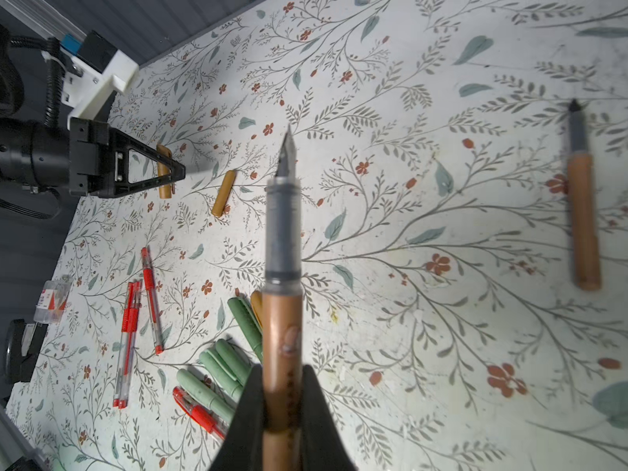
distance from camera to the spot at <473, 105>:
0.235 metres.
distance from camera to the spot at <395, 328>:
0.214 metres.
distance from camera to the spot at <532, 289>:
0.188 metres.
distance from camera to the spot at <115, 251>:
0.416 metres.
distance from camera to the spot at <533, 410>:
0.172 metres.
distance from camera to the spot at <106, 26>:
0.516 metres.
the spot at <594, 255> depth (from camera):
0.174 metres.
estimated 3D distance, the spot at <533, 410> to the spot at <594, 255>:
0.092 metres.
